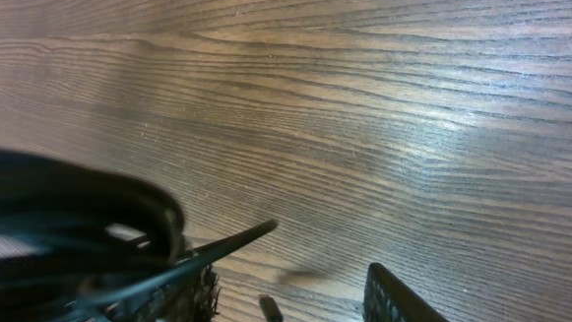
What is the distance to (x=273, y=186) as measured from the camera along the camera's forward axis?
0.771 feet

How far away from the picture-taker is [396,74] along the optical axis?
18.5cm

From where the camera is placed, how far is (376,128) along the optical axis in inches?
7.61

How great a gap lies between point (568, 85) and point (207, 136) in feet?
0.762

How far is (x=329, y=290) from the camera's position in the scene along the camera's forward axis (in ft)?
0.709

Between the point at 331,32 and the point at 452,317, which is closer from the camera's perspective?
the point at 452,317

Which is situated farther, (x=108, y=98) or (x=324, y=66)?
(x=108, y=98)

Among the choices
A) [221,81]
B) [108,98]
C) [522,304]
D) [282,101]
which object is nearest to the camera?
[522,304]

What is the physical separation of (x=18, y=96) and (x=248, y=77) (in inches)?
15.77

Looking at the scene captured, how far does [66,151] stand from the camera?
388mm

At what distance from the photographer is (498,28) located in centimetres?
15.8

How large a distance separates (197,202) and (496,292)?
22.1 cm

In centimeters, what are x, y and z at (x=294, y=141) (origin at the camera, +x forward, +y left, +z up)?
(22.3, -0.6, 1.4)

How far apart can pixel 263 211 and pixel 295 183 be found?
36 millimetres

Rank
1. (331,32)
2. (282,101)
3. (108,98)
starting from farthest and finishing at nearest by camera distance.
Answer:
(108,98) > (282,101) > (331,32)

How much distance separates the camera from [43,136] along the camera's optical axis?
0.415m

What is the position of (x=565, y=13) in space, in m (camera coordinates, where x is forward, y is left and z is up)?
(0.144, -0.130, 0.069)

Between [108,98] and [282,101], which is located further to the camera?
[108,98]

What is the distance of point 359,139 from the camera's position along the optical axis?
0.199 m

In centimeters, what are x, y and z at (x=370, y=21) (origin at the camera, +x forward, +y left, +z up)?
(19.1, -5.1, 8.5)

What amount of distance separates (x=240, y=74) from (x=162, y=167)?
120 mm

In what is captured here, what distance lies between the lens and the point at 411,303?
0.067m

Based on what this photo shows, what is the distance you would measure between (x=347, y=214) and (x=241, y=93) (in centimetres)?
12.0
